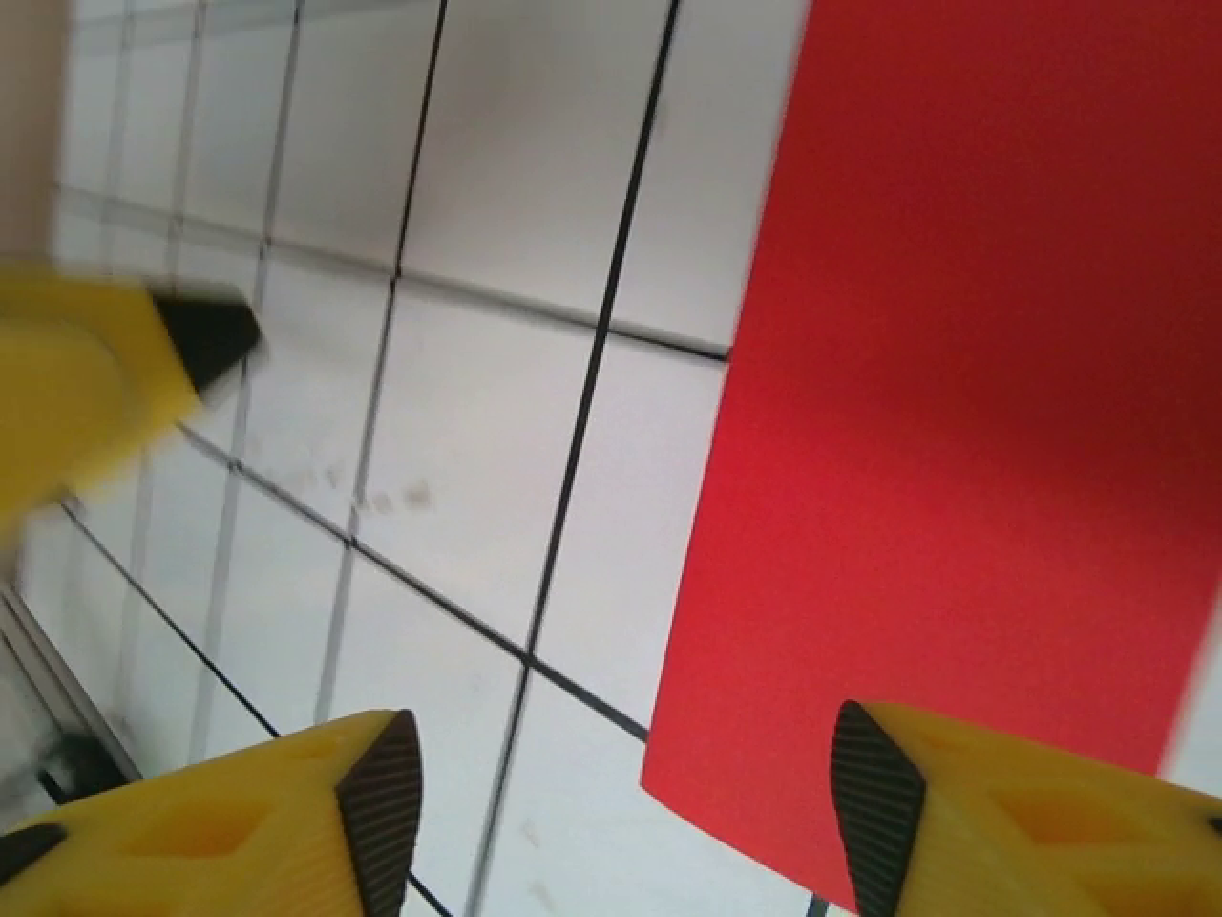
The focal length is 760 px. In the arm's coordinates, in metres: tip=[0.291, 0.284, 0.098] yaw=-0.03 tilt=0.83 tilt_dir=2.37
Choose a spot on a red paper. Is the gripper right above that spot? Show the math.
Red paper: at (961, 514)
Where the gripper would land: (883, 643)
Error right in the picture ≈ 0.017 m
Error up in the picture ≈ 0.028 m
Picture right, in the arm's axes = (cos(yaw), sin(yaw)) = (cos(-0.03), sin(-0.03)) = (1.000, -0.030)
Picture up, in the arm's axes = (-sin(yaw), cos(yaw)) = (0.030, 1.000)
Move = error right × picture right + error up × picture up = 0.017 × (1.000, -0.030) + 0.028 × (0.030, 1.000) = (0.018, 0.027) m
New position = tip + move = (0.291, 0.284) + (0.018, 0.027) = (0.309, 0.311) m
Distance to move = √(0.018² + 0.027²) = 0.032 m
Lined up (within 0.02 m)? 0.032 ≥ 0.02, so no
